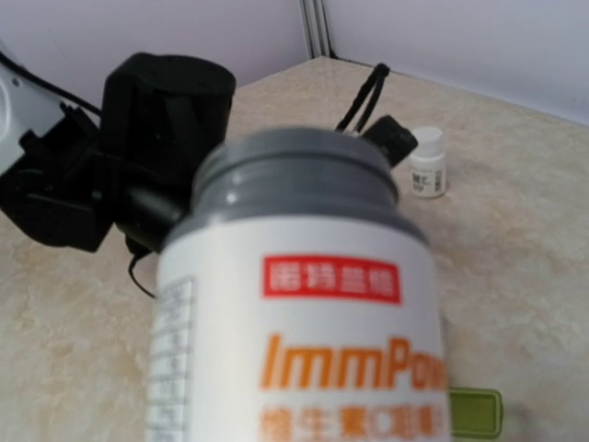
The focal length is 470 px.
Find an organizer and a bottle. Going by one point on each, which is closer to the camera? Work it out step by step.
Organizer: at (474, 412), depth ≈ 22.1 cm
Bottle: at (304, 313), depth ≈ 5.9 cm
Comparison: 5.9 < 22.1
Answer: bottle
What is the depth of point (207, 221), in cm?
6.8
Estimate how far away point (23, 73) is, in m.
0.269
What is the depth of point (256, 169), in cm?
7.6
